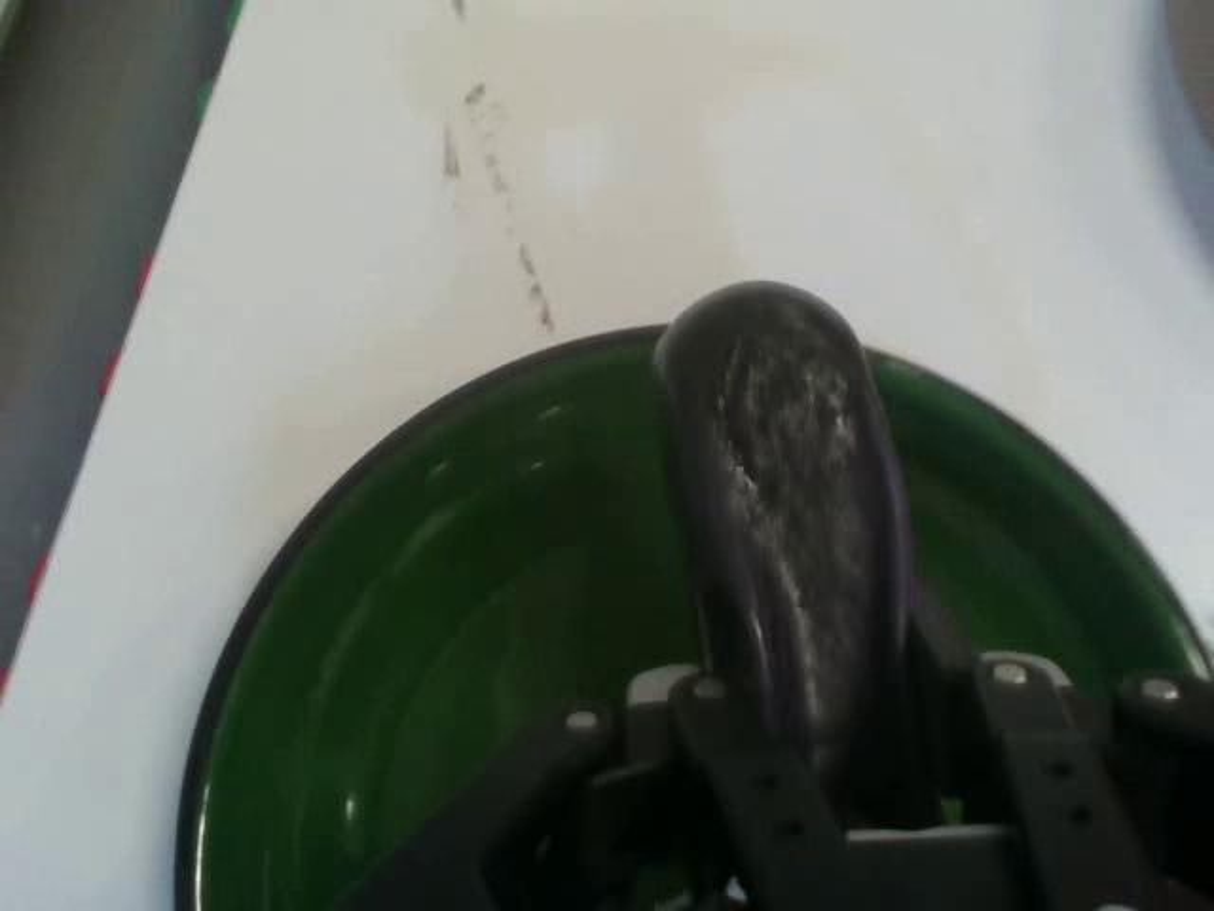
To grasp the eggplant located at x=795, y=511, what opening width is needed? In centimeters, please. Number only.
3.2
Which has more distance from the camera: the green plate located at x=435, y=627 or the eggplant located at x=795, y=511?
green plate
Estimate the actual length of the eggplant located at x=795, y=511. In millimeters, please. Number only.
76
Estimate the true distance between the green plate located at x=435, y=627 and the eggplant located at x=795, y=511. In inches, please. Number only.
5.2
